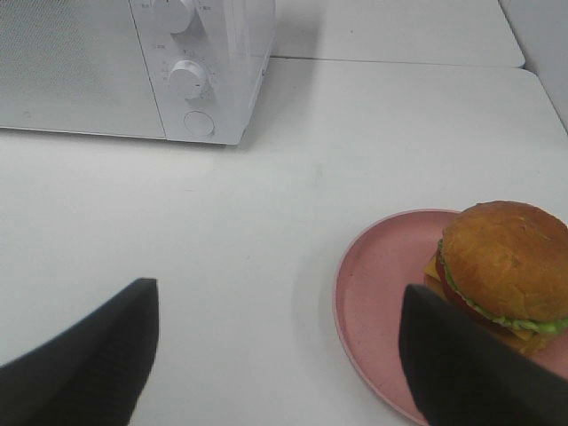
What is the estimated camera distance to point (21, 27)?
458 mm

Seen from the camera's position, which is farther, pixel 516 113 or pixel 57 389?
pixel 516 113

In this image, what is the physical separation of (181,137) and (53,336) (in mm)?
255

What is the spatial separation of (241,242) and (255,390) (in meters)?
0.146

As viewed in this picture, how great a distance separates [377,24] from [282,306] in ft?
1.838

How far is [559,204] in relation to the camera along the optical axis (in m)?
0.473

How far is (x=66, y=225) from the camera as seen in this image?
0.473 m

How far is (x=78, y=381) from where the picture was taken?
6.9 centimetres

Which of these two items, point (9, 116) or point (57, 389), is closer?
point (57, 389)

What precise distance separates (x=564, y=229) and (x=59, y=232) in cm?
46.0

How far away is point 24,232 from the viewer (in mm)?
471

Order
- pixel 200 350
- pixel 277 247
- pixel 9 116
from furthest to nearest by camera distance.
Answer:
pixel 9 116 > pixel 277 247 > pixel 200 350

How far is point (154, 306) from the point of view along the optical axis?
114 millimetres

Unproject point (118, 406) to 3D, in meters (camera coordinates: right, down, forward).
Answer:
(-0.033, 0.042, 0.090)

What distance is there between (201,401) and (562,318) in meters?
0.267

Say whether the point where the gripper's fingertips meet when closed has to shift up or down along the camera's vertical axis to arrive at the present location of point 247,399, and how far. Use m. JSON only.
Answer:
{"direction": "down", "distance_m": 0.124}

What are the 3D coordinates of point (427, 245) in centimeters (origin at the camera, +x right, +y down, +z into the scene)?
(13.9, 4.7, 43.2)

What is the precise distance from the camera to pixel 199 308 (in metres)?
0.399

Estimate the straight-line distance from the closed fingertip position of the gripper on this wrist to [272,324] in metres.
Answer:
0.276

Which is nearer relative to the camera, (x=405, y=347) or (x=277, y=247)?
(x=405, y=347)

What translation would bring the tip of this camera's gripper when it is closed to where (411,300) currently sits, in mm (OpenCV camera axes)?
(33, -4, -4)

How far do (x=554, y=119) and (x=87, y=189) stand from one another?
0.581 m

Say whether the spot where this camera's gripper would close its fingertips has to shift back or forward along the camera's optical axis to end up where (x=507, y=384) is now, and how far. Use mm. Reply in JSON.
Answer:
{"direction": "back", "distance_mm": 44}

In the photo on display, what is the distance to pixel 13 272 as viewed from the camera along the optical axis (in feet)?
1.432

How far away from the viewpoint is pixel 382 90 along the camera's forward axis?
63.0 centimetres

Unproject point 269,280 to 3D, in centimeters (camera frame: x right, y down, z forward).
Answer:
(-1.4, 7.8, 41.6)

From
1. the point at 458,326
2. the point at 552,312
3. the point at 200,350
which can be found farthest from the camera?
the point at 200,350
